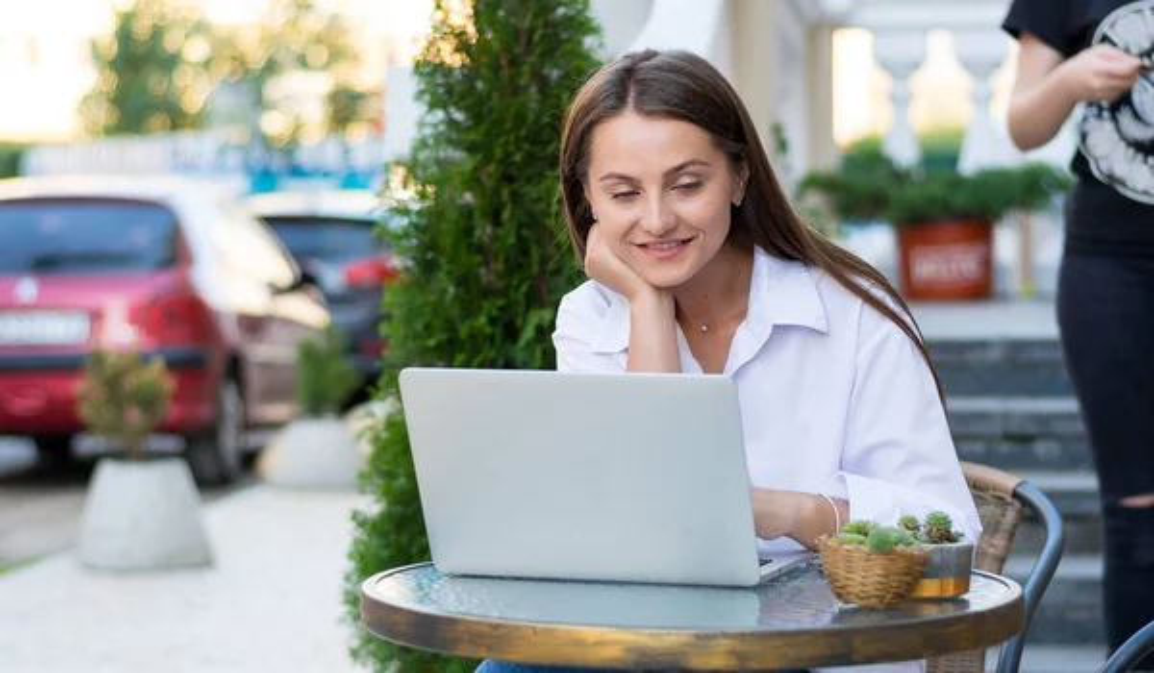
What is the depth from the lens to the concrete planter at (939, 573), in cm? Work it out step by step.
Opposite edges: (916, 585), (970, 585)
True size across the line of sight ≈ 6.0 cm
Size in the image = 970 - 916 = 54 px
Focal length ≈ 1970 px
Distance from the camera = focal length · true size / size in the image = 1970 · 6.0 / 54 = 218.9 cm
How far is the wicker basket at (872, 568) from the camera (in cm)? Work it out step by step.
Opposite edges: (817, 546), (928, 558)
True size across the line of sight ≈ 12.2 cm
Size in the image = √((928 - 817)² + (558 - 546)²) = 112 px
Distance from the camera = focal length · true size / size in the image = 1970 · 12.2 / 112 = 214.6 cm
